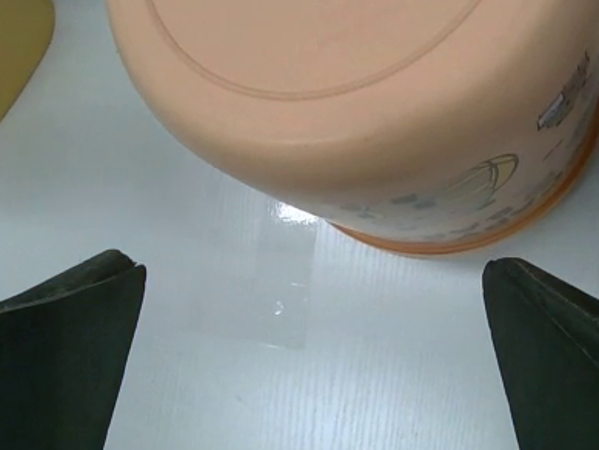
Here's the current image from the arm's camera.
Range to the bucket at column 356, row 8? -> 7.9 inches
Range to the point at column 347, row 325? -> 17.7 inches
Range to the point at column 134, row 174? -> 20.9 inches
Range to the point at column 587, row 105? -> 10.5 inches
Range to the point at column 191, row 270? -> 19.7 inches
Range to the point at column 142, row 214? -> 20.6 inches
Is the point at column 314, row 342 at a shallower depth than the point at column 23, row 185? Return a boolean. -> true
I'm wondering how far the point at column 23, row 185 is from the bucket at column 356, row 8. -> 18.5 inches
